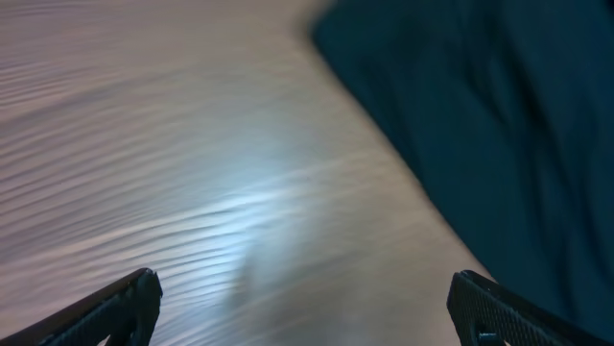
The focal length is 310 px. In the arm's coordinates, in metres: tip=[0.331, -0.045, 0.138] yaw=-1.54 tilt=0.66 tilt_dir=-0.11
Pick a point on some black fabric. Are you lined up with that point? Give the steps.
Black fabric: at (478, 76)
Where the gripper would land if lowered vertically: (283, 260)
Error right in the image ≈ 0.164 m
Error up in the image ≈ 0.154 m
Image right, in the arm's axes = (cos(yaw), sin(yaw)) = (cos(-1.54), sin(-1.54)) = (0.031, -1.000)
Image up, in the arm's axes = (-sin(yaw), cos(yaw)) = (1.000, 0.031)
Move = error right × image right + error up × image up = 0.164 × (0.031, -1.000) + 0.154 × (1.000, 0.031) = (0.159, -0.159) m
New position = tip + move = (0.331, -0.045) + (0.159, -0.159) = (0.490, -0.204) m
Length of the move = √(0.159² + (-0.159)²) = 0.225 m
Lined up (within 0.02 m)? 0.225 ≥ 0.02, so no
